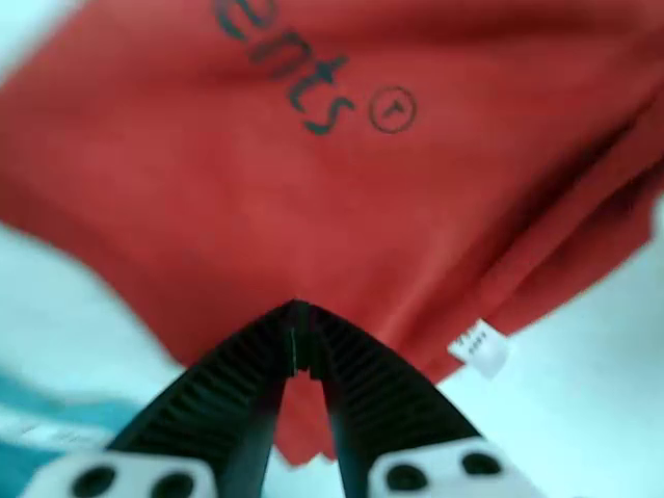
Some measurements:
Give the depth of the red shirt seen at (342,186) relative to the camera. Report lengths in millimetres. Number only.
132
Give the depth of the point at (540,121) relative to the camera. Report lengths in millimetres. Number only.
125
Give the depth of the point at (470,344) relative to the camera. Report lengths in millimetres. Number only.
152
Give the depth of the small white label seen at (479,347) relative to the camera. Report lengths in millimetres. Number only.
153
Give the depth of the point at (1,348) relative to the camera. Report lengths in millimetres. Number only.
151
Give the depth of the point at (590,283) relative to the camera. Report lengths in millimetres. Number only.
143
